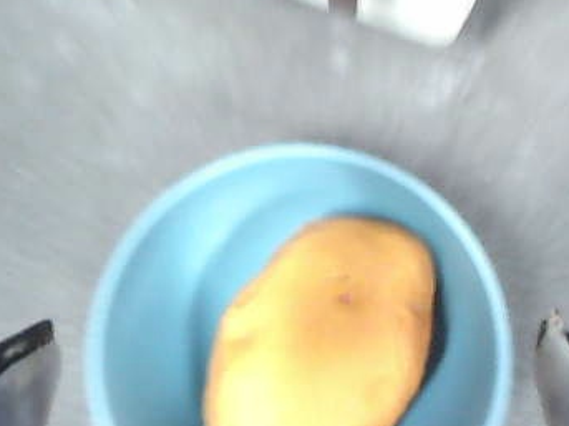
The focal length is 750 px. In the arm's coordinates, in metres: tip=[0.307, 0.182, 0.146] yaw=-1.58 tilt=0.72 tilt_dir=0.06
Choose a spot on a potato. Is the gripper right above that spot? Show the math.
Potato: at (320, 348)
Spot straight below the gripper: (313, 386)
Offset right in the picture ≈ 0.003 m
Offset up in the picture ≈ 0.010 m
Picture right, in the arm's axes = (cos(yaw), sin(yaw)) = (cos(-1.58), sin(-1.58)) = (-0.009, -1.000)
Picture up, in the arm's axes = (-sin(yaw), cos(yaw)) = (1.000, -0.009)
Move = offset right × picture right + offset up × picture up = 0.003 × (-0.009, -1.000) + 0.010 × (1.000, -0.009) = (0.010, -0.003) m
Goal = tip + move = (0.307, 0.182) + (0.010, -0.003) = (0.317, 0.179) m
Length of the move = √(0.010² + (-0.003)²) = 0.010 m
Lined up (within 0.02 m)? 0.010 < 0.02, so yes
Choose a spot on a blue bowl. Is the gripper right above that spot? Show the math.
Blue bowl: at (213, 231)
Spot straight below the gripper: (313, 386)
Offset right in the picture ≈ -0.034 m
Offset up in the picture ≈ 0.053 m
Picture right, in the arm's axes = (cos(yaw), sin(yaw)) = (cos(-1.58), sin(-1.58)) = (-0.009, -1.000)
Picture up, in the arm's axes = (-sin(yaw), cos(yaw)) = (1.000, -0.009)
Move = offset right × picture right + offset up × picture up = -0.034 × (-0.009, -1.000) + 0.053 × (1.000, -0.009) = (0.053, 0.034) m
Goal = tip + move = (0.307, 0.182) + (0.053, 0.034) = (0.360, 0.216) m
Length of the move = √(0.053² + 0.034²) = 0.063 m
Lined up (within 0.02 m)? 0.063 ≥ 0.02, so no
